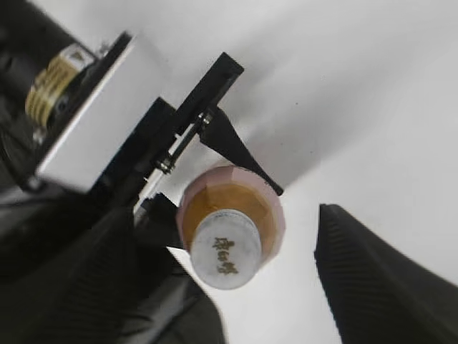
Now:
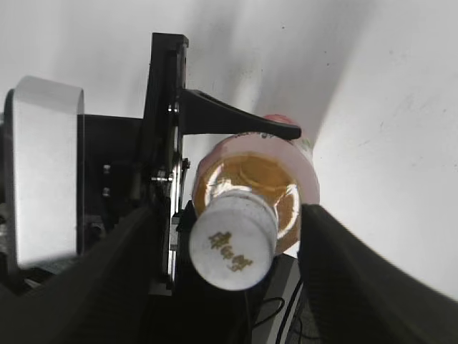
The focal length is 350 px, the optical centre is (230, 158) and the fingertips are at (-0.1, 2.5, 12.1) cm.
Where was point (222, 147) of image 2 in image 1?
[233, 173]
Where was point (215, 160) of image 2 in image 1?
[224, 180]
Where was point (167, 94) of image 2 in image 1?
[204, 103]
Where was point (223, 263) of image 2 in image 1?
[215, 262]
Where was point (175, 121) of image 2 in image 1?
[198, 128]
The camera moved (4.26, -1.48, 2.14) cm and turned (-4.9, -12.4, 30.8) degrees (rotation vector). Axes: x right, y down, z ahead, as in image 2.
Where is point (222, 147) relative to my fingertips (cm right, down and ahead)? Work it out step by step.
Same point in image 1: (233, 173)
Lens distortion: small
With the camera's turn undone = (233, 173) rotated by (4.9, 12.4, -30.8) degrees = (306, 120)
Shift in x = 306 - 222 = 84 px
Pixels from centre = 306 - 230 = 76 px
Depth = (focal length * move right - pixels from centre * move ahead) / shift = (350 * 4.26 - 76 * 2.14) / 84 = (1491 - 162.64) / 84 = 1328.36 / 84 = 15.8 cm
Right of the camera = (x - centre x) * depth / focal length = (222 - 230) * 15.8 / 350 = -0.4 cm
Down from the camera = (y - centre y) * depth / focal length = (147 - 158) * 15.8 / 350 = -0.5 cm
Offset = (right, down, depth) - fingertips = (-0.4, -0.5, 15.8) - (-0.1, 2.5, 12.1) = (-0.3, -3.0, 3.7) cm
If I closed now, would that point be between the fingertips? no
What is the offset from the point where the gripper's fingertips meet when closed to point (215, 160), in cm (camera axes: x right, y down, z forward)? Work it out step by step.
Same point in image 1: (224, 180)
Lens distortion: small
With the camera's turn undone = (224, 180) rotated by (4.9, 12.4, -30.8) degrees = (302, 131)
Shift in x = 302 - 215 = 87 px
Pixels from centre = 302 - 230 = 72 px
Depth = (focal length * move right - pixels from centre * move ahead) / shift = (350 * 4.26 - 72 * 2.14) / 87 = (1491 - 154.08) / 87 = 1336.92 / 87 = 15.4 cm
Right of the camera = (x - centre x) * depth / focal length = (215 - 230) * 15.4 / 350 = -0.7 cm
Down from the camera = (y - centre y) * depth / focal length = (160 - 158) * 15.4 / 350 = 0.1 cm
Offset = (right, down, depth) - fingertips = (-0.7, 0.1, 15.4) - (-0.1, 2.5, 12.1) = (-0.6, -2.4, 3.3) cm
If I closed now, would that point be between the fingertips? no
